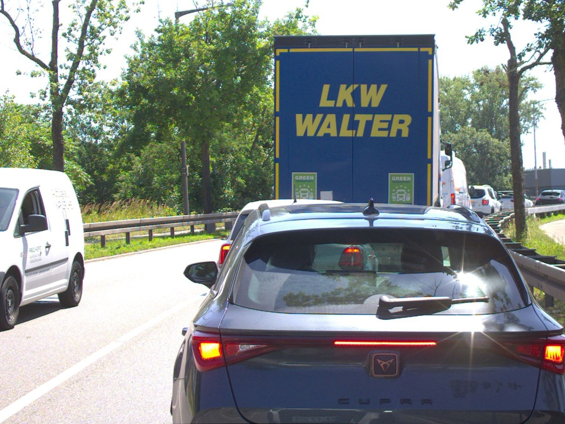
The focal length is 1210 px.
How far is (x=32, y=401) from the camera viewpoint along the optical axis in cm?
872

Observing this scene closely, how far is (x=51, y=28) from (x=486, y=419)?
25.3m

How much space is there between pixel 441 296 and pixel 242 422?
2.88 feet

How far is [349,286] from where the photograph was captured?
15.8 feet

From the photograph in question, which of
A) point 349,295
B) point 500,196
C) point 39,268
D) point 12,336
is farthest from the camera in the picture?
point 500,196

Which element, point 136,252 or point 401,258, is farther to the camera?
point 136,252

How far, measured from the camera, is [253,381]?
4598 mm

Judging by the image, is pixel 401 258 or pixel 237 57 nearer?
pixel 401 258

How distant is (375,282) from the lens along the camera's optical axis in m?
4.84

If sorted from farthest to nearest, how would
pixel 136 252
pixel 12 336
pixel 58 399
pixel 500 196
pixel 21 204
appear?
pixel 500 196
pixel 136 252
pixel 21 204
pixel 12 336
pixel 58 399

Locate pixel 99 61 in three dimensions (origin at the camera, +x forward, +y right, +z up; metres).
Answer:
(28.71, -4.36, 3.55)

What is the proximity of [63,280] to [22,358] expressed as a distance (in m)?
3.85

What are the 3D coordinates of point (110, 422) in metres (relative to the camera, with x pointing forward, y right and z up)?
(8.03, -1.14, -1.39)

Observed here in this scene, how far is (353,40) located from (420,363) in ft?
50.1

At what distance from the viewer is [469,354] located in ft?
14.6

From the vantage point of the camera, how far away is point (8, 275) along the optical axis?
13198 millimetres

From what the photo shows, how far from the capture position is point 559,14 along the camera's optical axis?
14866 millimetres

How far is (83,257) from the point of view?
1565 cm

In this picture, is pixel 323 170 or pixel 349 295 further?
pixel 323 170

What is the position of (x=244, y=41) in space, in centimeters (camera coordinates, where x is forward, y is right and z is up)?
(3942, -124, 553)

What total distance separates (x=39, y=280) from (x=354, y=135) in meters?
7.07

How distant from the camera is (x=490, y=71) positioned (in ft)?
89.4

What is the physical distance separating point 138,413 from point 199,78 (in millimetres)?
30952
